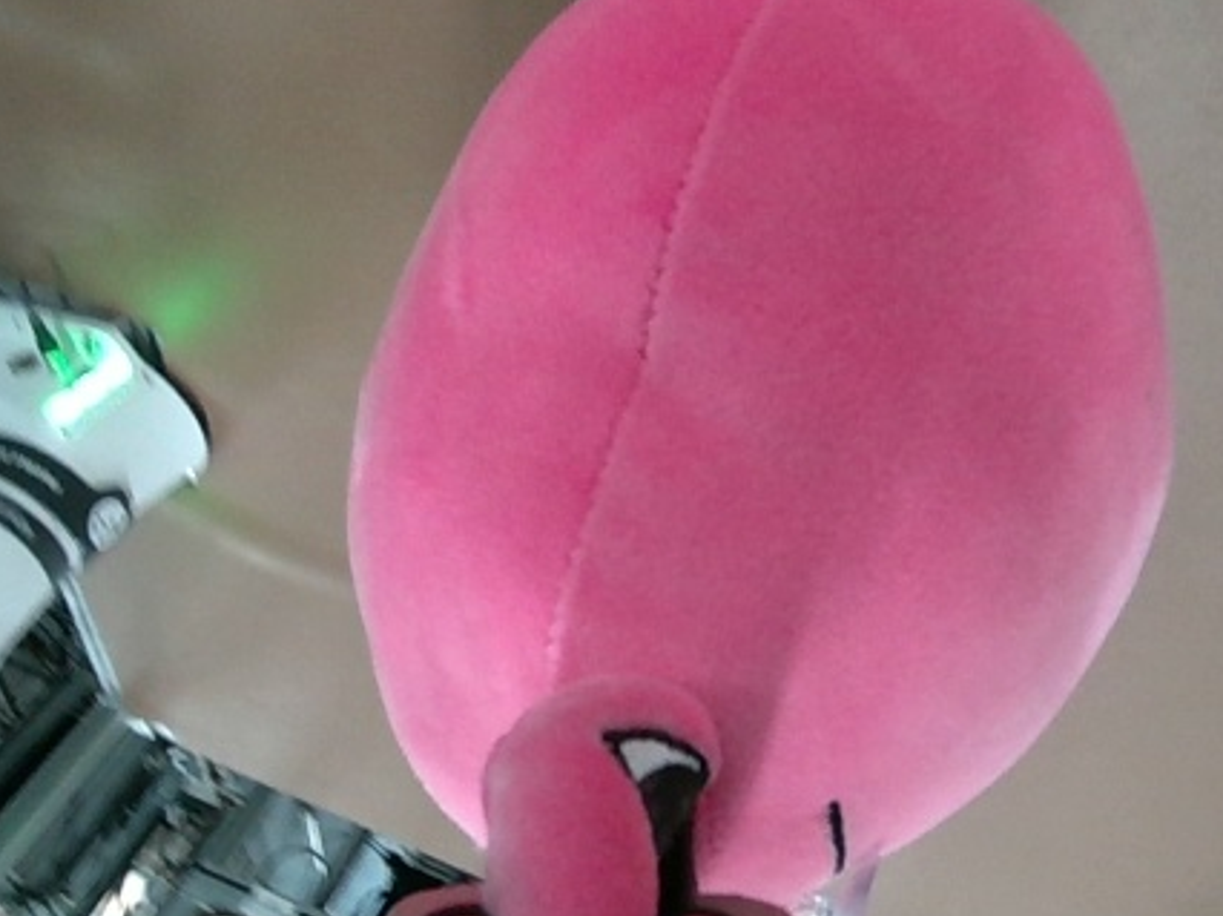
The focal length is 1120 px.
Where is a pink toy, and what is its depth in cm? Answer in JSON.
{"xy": [765, 458], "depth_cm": 14.0}
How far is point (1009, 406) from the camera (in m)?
0.149
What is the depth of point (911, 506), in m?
0.143
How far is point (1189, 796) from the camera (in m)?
0.826
